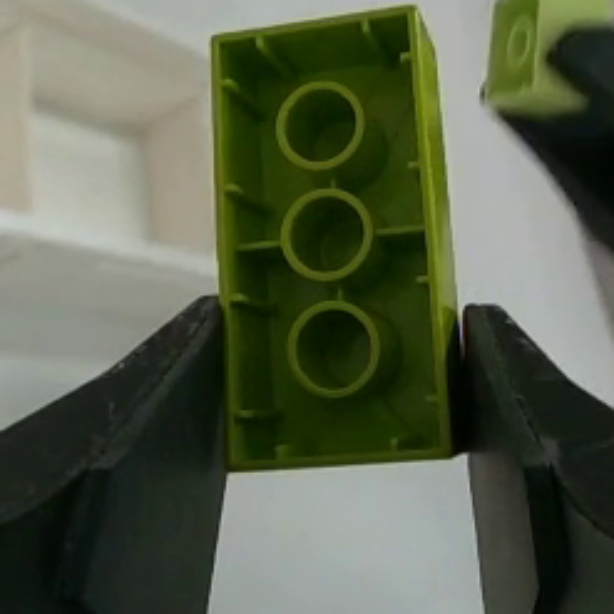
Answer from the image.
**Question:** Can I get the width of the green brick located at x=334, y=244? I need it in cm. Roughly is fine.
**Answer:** Edge to edge, the green brick located at x=334, y=244 spans 3 cm.

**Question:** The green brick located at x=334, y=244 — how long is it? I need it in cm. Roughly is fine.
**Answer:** The physical length of the green brick located at x=334, y=244 comes to roughly 6 cm.

